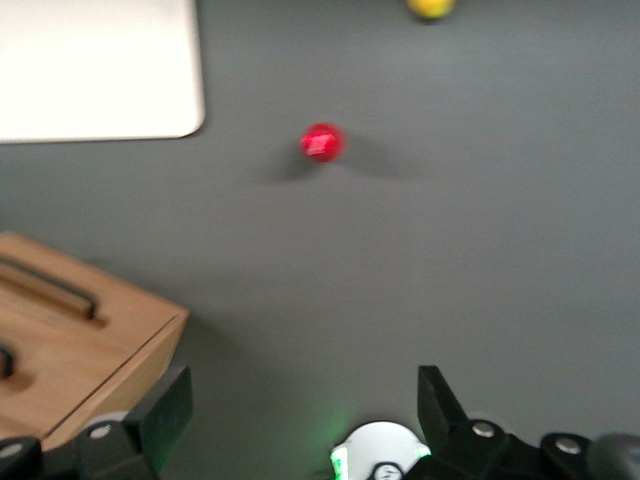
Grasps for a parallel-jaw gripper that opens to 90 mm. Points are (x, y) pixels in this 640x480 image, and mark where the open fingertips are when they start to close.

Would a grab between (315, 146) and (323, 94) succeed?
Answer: No

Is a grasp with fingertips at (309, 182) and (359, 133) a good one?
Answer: No

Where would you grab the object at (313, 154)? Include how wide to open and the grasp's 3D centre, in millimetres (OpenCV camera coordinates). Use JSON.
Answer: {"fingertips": [[315, 167], [331, 118]], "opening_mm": 63, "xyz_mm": [-2, -120, 477]}

